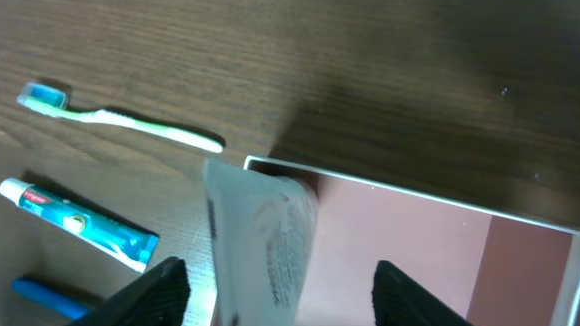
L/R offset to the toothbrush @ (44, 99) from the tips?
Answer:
It's 208 mm to the left.
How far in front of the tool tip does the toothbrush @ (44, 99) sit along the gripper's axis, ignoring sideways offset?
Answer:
Around 212 mm to go.
